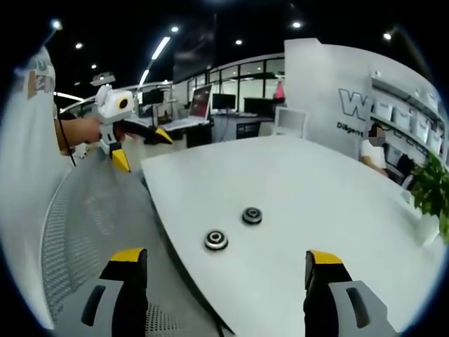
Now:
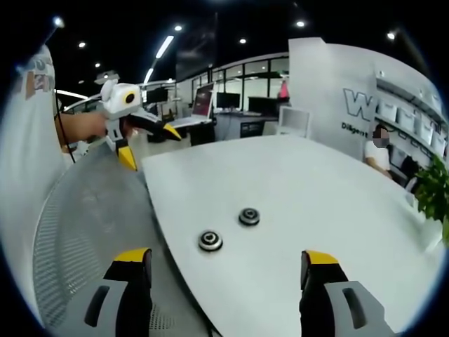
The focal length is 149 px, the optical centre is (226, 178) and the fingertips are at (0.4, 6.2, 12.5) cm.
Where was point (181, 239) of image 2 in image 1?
[186, 238]
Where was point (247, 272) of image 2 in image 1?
[253, 269]
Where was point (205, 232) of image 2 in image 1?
[211, 232]
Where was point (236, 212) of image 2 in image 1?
[239, 211]
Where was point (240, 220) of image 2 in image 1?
[244, 219]
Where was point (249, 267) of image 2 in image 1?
[255, 264]
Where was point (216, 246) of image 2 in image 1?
[222, 245]
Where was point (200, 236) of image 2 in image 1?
[206, 235]
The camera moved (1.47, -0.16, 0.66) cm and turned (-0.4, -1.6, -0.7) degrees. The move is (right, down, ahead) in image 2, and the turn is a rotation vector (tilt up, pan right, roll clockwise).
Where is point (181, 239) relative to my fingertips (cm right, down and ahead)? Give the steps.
Match in image 1: (186, 238)
Lens distortion: small
Without the rotation = (186, 238) rotated by (0.4, 1.6, 0.7) degrees = (190, 236)
Disparity in x = 190 - 181 = 9 px, too small to triangulate
Depth ≈ 25.4 cm
Right of the camera ≈ -8.4 cm
Down from the camera ≈ 11.4 cm
Offset = (right, down, depth) - fingertips = (-8.4, 11.4, 25.4) - (0.4, 6.2, 12.5) = (-8.8, 5.2, 12.9) cm
Between the fingers? no
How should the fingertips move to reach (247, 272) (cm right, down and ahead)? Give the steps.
Match in image 1: (253, 269)
Lens distortion: too large to triangulate
Depth ≈ 20.1 cm
Right of the camera ≈ 3.3 cm
Down from the camera ≈ 14.8 cm
Offset = (right, down, depth) - fingertips = (3.3, 14.8, 20.1) - (0.4, 6.2, 12.5) = (2.9, 8.6, 7.6) cm
Between the fingers? no
